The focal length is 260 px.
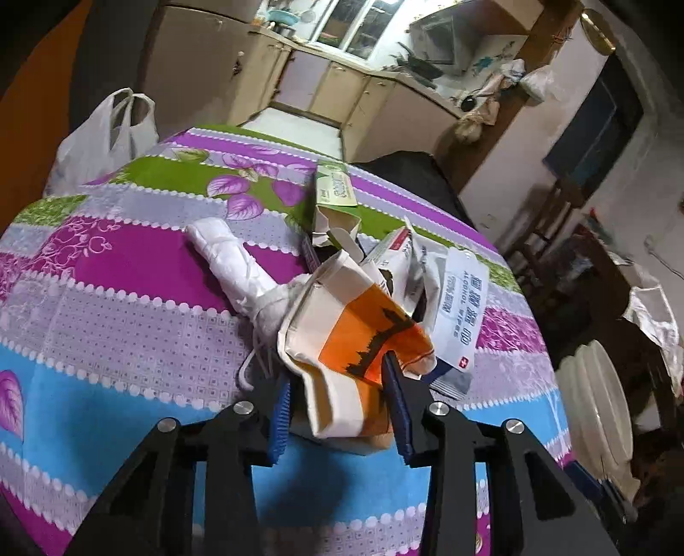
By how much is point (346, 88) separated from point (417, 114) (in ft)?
5.24

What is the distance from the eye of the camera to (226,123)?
127.7 cm

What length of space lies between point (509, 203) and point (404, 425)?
175.3 cm

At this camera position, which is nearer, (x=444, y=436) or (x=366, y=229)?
(x=444, y=436)

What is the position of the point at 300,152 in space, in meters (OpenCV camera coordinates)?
(-0.064, -0.215, 0.368)

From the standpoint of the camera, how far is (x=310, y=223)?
0.26 metres

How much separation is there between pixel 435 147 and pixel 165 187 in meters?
1.61

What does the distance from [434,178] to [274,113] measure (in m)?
1.97

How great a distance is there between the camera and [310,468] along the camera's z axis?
122 millimetres

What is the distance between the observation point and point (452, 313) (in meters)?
0.17

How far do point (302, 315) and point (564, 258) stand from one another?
2.18 m

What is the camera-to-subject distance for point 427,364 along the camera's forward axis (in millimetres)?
132

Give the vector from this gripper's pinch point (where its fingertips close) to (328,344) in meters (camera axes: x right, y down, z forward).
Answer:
(-0.006, -0.011, -0.012)

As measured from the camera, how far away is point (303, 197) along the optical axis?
285mm

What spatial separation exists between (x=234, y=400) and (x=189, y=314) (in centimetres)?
6.2

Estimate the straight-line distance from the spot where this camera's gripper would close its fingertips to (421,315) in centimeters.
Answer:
7.1

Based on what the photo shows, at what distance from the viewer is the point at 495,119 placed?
3.315 ft

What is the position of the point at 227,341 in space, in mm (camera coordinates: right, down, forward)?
(-71, 31, 151)

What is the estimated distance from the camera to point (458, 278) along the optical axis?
184mm

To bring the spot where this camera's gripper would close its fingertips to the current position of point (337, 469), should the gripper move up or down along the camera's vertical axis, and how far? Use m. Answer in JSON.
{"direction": "down", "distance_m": 0.069}

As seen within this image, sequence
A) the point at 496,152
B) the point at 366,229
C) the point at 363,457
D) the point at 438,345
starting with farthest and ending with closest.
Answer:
the point at 496,152 → the point at 366,229 → the point at 438,345 → the point at 363,457

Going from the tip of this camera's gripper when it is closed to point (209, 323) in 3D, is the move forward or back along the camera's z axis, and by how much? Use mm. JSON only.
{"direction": "forward", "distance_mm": 22}

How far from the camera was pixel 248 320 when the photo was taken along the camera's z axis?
0.543ft

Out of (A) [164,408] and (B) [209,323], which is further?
(B) [209,323]

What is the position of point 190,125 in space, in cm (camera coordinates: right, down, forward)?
(-57.6, -63.0, 73.2)

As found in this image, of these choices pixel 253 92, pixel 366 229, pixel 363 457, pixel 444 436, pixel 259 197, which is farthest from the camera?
pixel 253 92

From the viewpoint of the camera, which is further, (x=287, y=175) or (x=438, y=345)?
(x=287, y=175)
